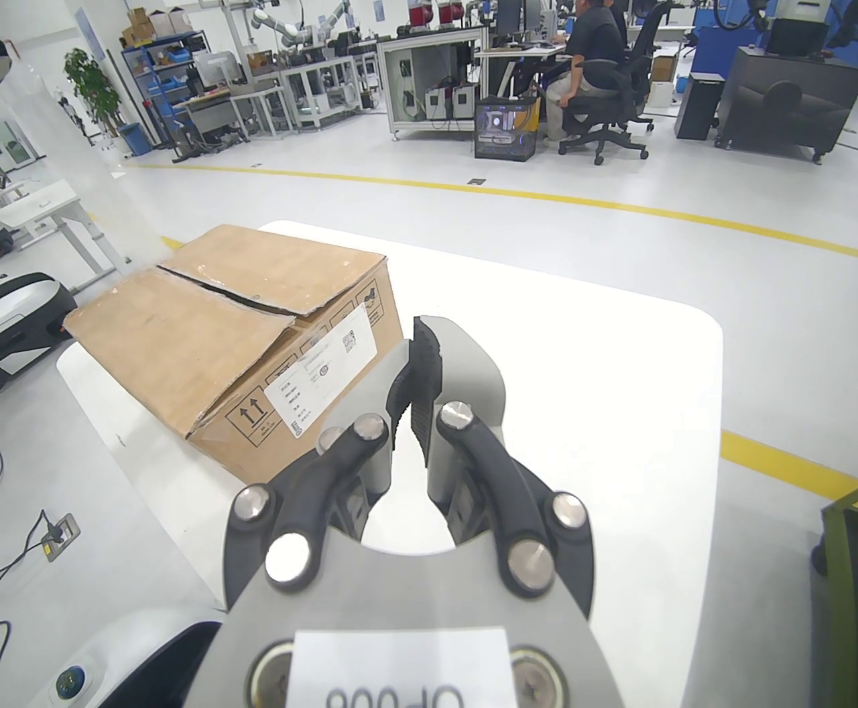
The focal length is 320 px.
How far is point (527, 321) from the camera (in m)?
0.474
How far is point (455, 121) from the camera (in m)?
2.994
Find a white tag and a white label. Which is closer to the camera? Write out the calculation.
White tag: at (401, 654), depth ≈ 4.7 cm
White label: at (322, 371), depth ≈ 31.3 cm
Compare the depths: 4.7 < 31.3
Closer to the camera: white tag
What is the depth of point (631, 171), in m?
2.173
